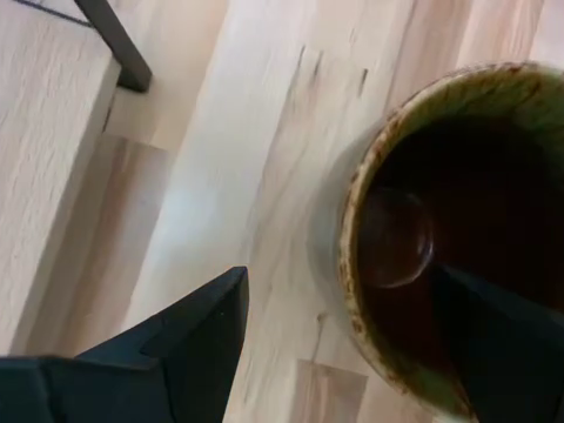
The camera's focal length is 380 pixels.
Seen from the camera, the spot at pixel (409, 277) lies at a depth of 20.1 cm.
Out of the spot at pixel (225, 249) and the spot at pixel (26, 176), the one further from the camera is the spot at pixel (225, 249).
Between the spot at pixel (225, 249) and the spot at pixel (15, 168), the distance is 9.4 cm.
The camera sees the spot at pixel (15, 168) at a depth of 14.8 cm.
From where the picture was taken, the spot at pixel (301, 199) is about 20.3 cm away.
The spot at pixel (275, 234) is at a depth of 20.1 cm.
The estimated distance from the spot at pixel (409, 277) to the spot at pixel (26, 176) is 18.0 cm.
